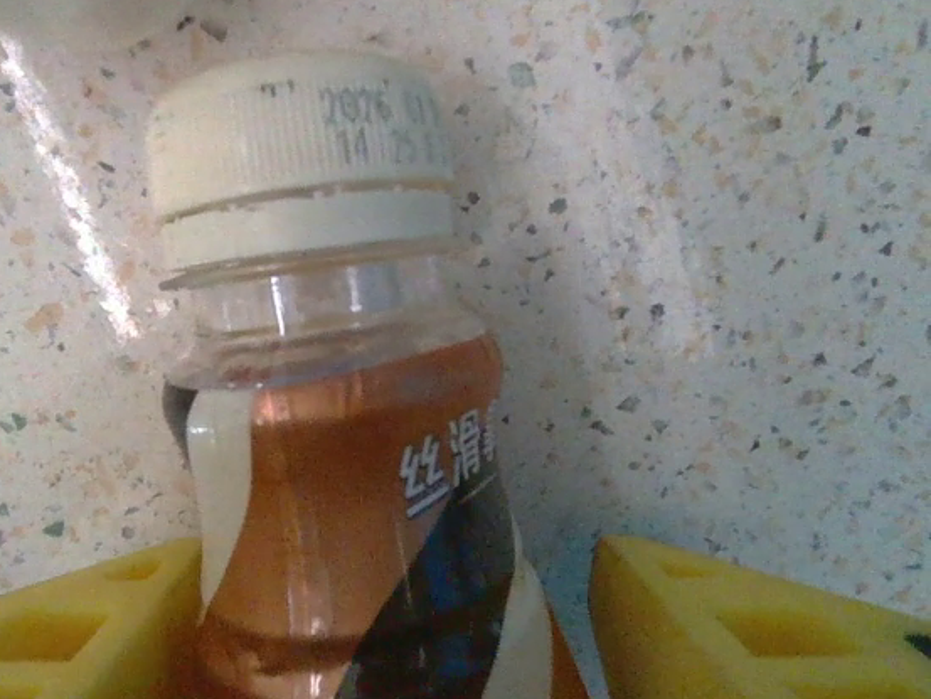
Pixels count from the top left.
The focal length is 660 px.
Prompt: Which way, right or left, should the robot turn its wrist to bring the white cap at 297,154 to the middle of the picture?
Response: Left.

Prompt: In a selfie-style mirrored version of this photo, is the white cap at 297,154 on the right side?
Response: Yes.

